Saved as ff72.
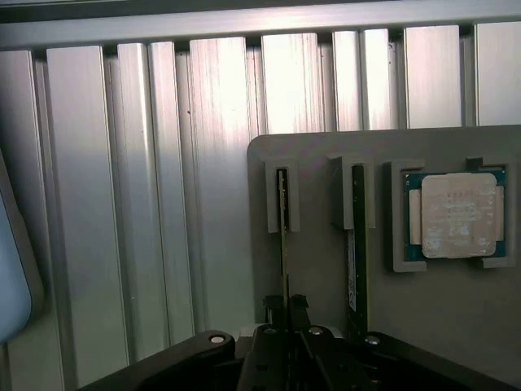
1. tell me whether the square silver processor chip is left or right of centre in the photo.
right
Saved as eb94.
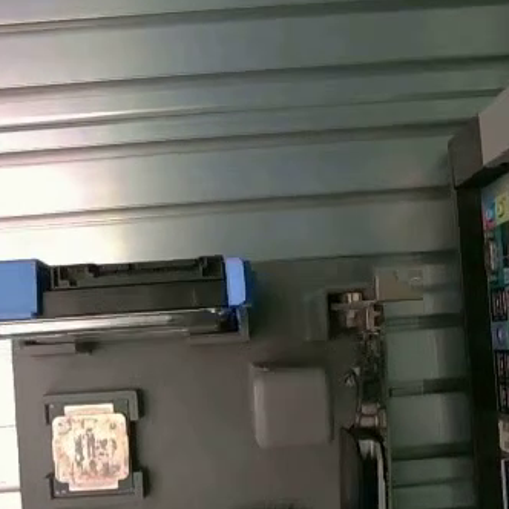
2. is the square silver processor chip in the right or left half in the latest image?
left
